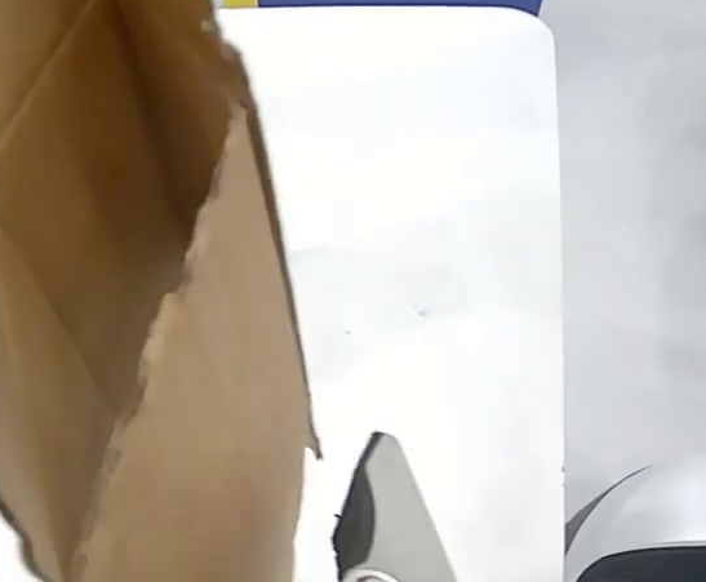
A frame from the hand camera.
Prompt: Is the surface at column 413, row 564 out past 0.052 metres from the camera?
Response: Yes.

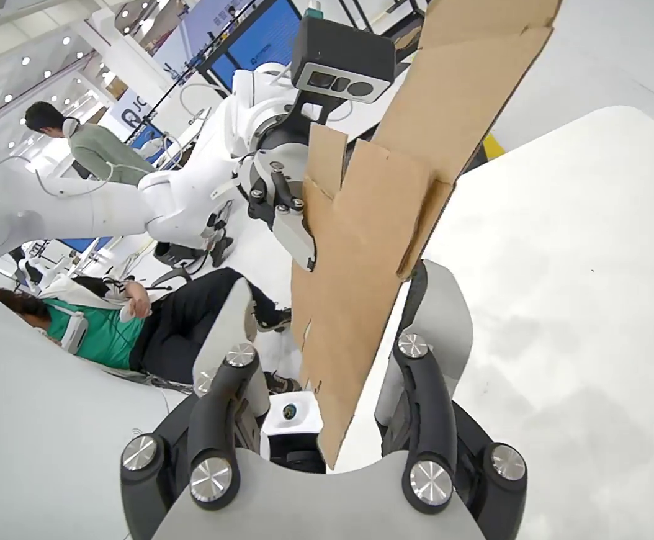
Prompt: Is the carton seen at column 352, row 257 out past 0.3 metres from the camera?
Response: No.

